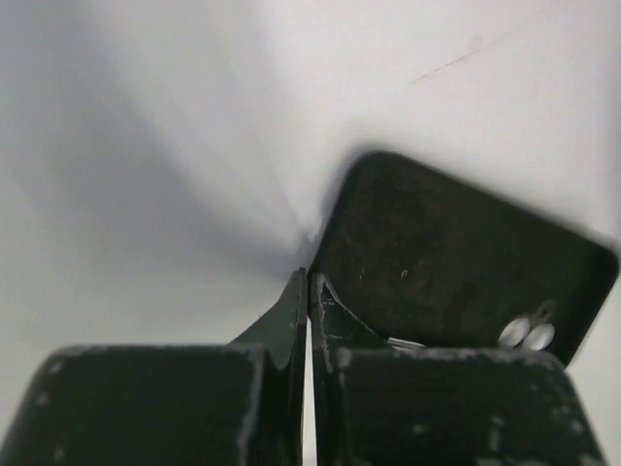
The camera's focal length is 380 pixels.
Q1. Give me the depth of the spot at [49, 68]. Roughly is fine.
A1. 4 in.

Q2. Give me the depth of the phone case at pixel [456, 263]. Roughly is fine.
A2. 7 in.

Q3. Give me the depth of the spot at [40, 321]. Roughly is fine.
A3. 5 in.

